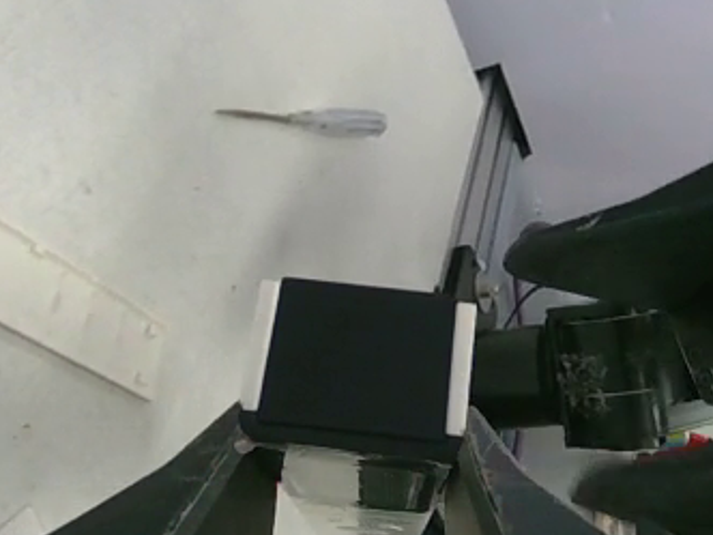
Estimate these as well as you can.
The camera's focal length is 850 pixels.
> Please tell me the depth of the point at (102,114) as seen from the camera. Roughly is fine.
289 mm
> Looking at this photo, what's the depth of the point at (258,463)? Roughly is fine.
123 mm
> Which would the camera see as farther away: the point at (424,48) or the point at (308,484)?
The point at (424,48)
> Distance between the point at (409,1) and the point at (308,484) please
Roughly is fine.
488 mm
> Check whether the point at (409,1) lies at a greater depth than the point at (606,385). True or false?
True
> How far is the point at (3,424) to the point at (258,463)? Roughly is fine.
137 mm
> Range to the point at (3,424)? Roughly is fine.
232 mm
